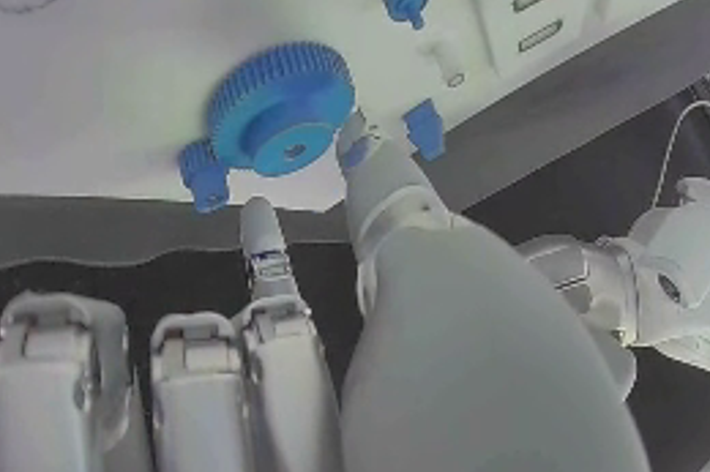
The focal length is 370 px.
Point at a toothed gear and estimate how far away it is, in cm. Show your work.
Pixel: (279, 110)
Opposite edges: (214, 144), (348, 77)
Size in the image = sqrt((348 - 214)^2 + (144 - 77)^2) = 150 px
Physical size: about 5.5 cm
Distance from the camera = focal length * physical size / size in the image = 370 * 5.5 / 150 = 13.6 cm
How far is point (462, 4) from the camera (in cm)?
13.1
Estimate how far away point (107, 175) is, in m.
0.13
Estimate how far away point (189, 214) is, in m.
0.21
